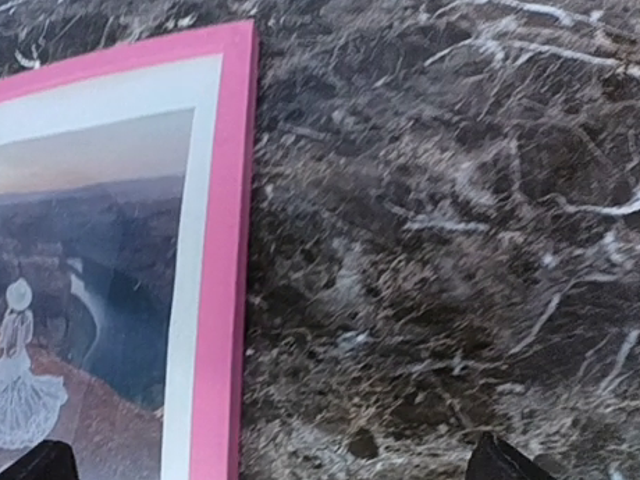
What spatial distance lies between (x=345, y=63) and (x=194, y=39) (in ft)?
0.361

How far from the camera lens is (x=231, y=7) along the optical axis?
344 millimetres

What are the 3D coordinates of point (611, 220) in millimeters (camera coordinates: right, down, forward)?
(173, -11, 247)

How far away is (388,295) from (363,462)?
3.48 inches

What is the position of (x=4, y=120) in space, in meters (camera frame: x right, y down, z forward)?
(-0.266, -0.102, 0.334)

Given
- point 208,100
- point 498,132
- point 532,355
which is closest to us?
point 532,355

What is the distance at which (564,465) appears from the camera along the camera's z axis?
20.8 cm

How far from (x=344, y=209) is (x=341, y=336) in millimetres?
72

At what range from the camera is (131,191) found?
11.32 inches

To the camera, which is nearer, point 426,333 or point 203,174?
point 426,333

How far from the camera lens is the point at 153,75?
0.319m

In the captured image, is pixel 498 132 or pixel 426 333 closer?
pixel 426 333

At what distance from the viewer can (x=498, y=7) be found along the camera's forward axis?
1.013ft

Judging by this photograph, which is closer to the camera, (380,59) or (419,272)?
(419,272)

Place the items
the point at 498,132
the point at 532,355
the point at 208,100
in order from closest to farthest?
the point at 532,355, the point at 498,132, the point at 208,100

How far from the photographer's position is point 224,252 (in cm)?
25.7

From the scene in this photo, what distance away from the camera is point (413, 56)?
0.303m

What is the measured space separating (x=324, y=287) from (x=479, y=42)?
199 mm

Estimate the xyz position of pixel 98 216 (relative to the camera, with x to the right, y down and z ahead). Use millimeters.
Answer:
(-143, -15, 286)

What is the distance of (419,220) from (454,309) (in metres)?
0.053

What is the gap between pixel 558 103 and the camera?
0.906 ft

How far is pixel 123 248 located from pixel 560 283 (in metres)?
0.255

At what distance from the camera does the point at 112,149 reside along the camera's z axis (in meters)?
0.302
